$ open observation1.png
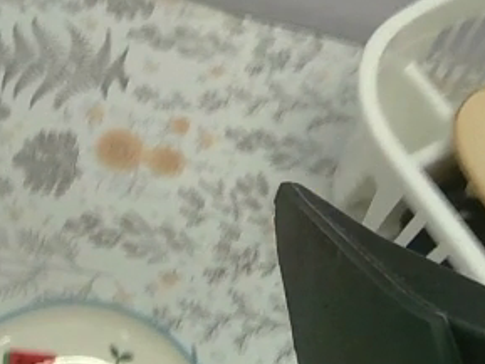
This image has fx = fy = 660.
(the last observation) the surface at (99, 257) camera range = 51 cm
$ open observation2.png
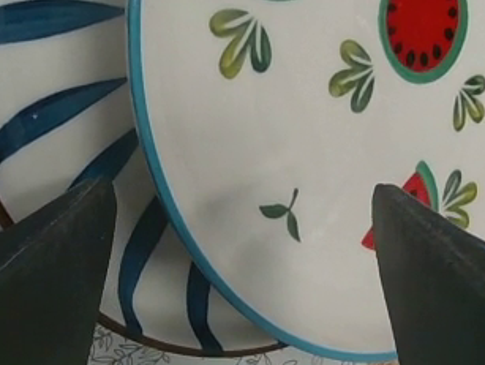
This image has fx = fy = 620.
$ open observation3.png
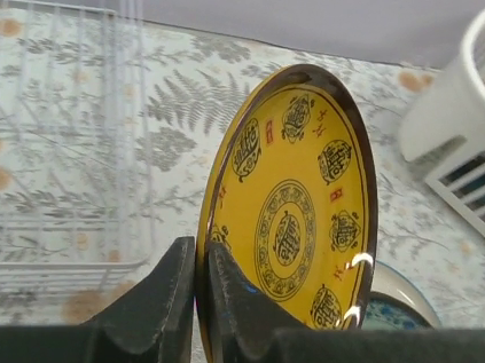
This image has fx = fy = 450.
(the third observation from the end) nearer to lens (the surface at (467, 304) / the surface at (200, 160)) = The surface at (467, 304)
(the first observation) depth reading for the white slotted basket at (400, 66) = 48 cm
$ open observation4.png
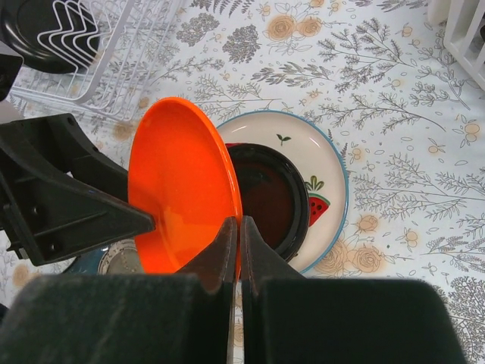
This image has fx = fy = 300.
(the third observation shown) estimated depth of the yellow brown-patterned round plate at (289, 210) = 21 cm
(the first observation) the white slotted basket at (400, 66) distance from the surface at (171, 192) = 20 cm
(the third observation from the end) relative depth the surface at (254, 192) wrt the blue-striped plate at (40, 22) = 4 cm
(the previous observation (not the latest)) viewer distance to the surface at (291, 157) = 21 cm
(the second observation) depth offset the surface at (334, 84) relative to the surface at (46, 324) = 8 cm
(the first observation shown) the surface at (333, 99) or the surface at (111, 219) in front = The surface at (111, 219)
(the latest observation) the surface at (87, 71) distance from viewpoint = 53 cm
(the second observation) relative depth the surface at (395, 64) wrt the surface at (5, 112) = 6 cm
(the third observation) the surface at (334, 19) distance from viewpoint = 65 cm
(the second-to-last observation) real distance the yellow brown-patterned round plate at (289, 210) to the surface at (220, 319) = 12 cm
